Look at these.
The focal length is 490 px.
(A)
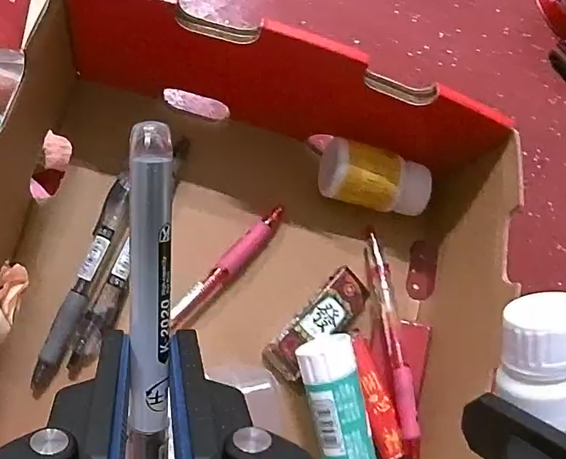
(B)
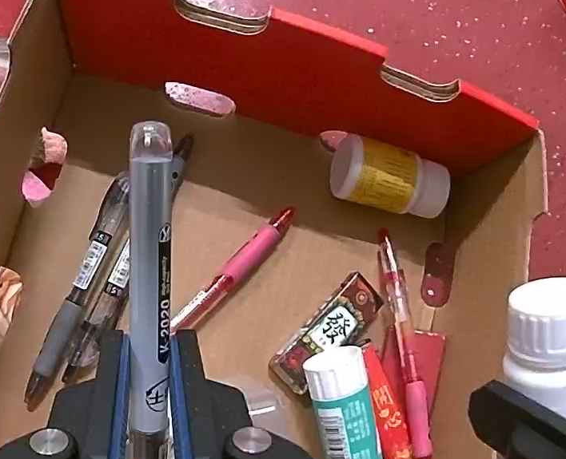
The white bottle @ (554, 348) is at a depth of 11 cm.
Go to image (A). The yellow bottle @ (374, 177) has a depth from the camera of 27 cm.
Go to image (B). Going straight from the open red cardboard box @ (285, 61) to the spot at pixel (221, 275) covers 11 cm.
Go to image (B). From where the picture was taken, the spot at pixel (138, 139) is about 10 cm away.
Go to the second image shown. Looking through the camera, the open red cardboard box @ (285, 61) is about 22 cm away.
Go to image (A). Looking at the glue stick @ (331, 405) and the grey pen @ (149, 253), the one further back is the glue stick.
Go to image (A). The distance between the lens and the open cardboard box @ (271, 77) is 25 cm.
